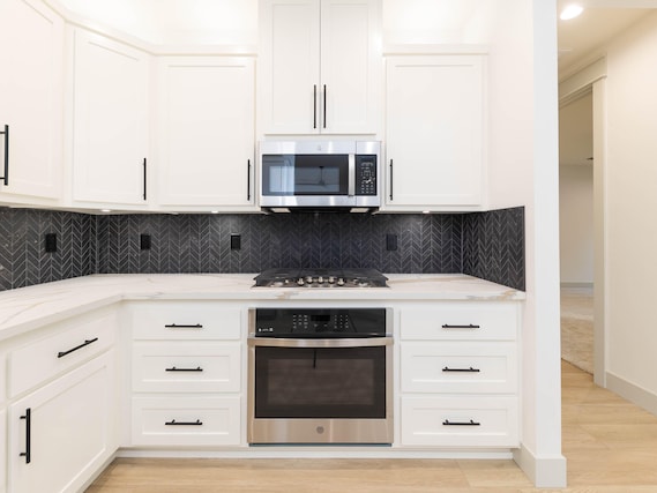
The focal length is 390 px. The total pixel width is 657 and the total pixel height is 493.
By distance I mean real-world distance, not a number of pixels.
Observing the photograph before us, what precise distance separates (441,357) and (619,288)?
1.82 meters

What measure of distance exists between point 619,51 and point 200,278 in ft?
11.0

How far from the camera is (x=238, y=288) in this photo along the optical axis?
2.07m

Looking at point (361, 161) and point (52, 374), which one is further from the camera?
point (361, 161)

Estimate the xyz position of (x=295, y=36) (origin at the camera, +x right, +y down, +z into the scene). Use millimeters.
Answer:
(-193, -1212, 2259)

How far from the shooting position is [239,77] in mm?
2319

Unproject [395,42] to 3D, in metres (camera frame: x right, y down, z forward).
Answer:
(0.47, -1.43, 2.73)

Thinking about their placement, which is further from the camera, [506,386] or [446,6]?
[446,6]

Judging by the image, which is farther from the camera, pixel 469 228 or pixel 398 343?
pixel 469 228

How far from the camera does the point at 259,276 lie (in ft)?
7.41

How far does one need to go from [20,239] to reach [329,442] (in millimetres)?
1942

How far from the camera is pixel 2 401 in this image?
1240 mm

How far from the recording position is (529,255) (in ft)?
6.15

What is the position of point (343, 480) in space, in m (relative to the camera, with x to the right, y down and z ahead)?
(0.07, 1.11, 1.86)

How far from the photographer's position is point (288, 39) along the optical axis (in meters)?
2.26

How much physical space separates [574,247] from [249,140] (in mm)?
8139

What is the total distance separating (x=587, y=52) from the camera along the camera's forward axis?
9.93 feet

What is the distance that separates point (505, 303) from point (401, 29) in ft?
6.48

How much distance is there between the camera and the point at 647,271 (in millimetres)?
2610

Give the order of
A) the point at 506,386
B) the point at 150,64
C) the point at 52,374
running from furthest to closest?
the point at 150,64, the point at 506,386, the point at 52,374

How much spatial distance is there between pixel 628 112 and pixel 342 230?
2.20 m

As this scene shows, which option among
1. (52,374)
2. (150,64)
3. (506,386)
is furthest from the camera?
(150,64)

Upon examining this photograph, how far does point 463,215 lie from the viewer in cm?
274
